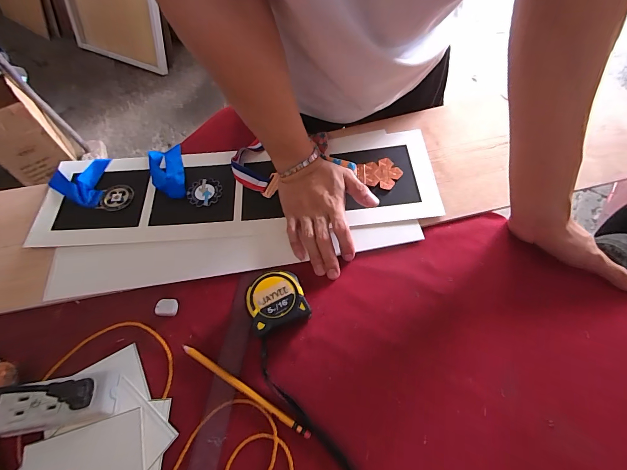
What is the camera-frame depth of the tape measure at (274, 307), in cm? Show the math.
Edge pixels: (247, 312), (302, 288)
Physical size parallel to the image plane ≈ 6.9 cm
Apparent size = √((302 - 247)² + (312 - 288)²) = 60 px
Focal length ≈ 320 px
Depth = focal length · physical size / apparent size = 320 · 6.9 / 60 = 36.8 cm
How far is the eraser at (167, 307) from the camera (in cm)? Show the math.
Edge pixels: (154, 307), (178, 307)
Physical size parallel to the image plane ≈ 2.9 cm
Apparent size = 178 - 154 = 24 px
Depth = focal length · physical size / apparent size = 320 · 2.9 / 24 = 38.7 cm
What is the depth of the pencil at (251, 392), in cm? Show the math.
Edge pixels: (183, 345), (310, 437)
Physical size parallel to the image plane ≈ 16.6 cm
Apparent size = √((310 - 183)² + (437 - 345)²) = 157 px
Depth = focal length · physical size / apparent size = 320 · 16.6 / 157 = 33.8 cm
